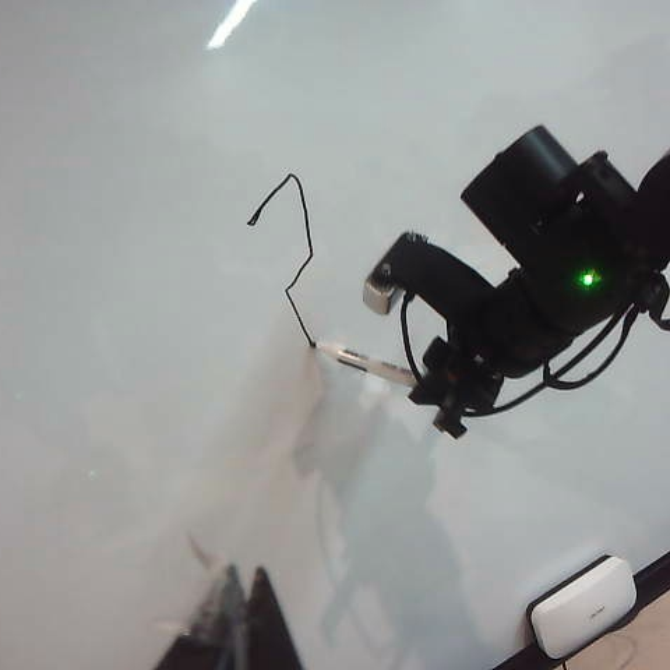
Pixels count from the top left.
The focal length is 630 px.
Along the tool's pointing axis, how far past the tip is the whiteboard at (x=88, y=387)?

Still 0.348 metres.

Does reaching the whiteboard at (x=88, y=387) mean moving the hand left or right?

Left, that's it.

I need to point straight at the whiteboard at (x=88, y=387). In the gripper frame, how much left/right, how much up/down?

It's 0.162 metres left and 0.196 metres down in the gripper's frame.

